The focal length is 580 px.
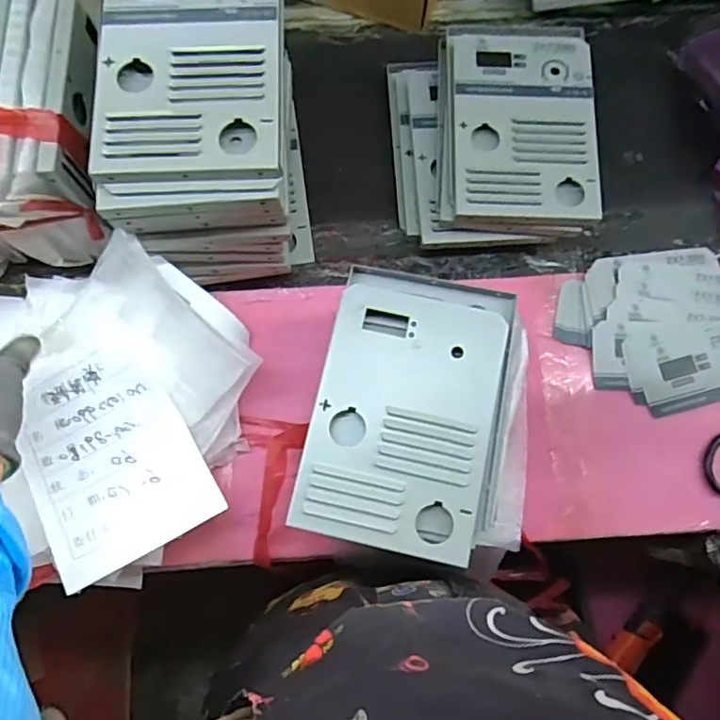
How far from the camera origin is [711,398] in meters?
0.620

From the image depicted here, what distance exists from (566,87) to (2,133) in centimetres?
56.6

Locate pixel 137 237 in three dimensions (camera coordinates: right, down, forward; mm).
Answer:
(-204, -112, 527)

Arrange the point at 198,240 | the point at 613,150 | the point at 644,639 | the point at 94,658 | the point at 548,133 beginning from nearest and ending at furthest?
the point at 198,240 → the point at 548,133 → the point at 613,150 → the point at 644,639 → the point at 94,658

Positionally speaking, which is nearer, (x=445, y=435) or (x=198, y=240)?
(x=445, y=435)

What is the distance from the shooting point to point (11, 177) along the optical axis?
1.657 feet

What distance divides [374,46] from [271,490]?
0.574 metres

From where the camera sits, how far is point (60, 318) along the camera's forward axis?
569mm

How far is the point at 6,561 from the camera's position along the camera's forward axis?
363 millimetres

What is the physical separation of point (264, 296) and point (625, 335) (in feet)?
1.287

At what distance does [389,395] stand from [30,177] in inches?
14.52

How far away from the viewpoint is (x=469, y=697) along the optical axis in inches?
9.72

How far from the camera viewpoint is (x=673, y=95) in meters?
0.722

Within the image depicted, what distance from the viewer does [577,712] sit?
0.235 metres

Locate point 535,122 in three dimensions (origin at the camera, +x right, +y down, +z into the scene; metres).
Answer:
(0.189, -0.255, 0.619)

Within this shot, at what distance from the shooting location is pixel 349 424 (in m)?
0.485

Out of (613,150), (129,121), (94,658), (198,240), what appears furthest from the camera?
(94,658)

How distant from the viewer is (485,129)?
615mm

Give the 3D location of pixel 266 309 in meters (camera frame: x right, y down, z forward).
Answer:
(-0.103, -0.055, 0.634)

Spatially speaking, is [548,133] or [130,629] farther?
[130,629]

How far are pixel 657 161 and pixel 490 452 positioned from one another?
1.537ft

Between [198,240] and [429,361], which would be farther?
[198,240]

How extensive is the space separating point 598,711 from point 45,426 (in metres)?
0.502
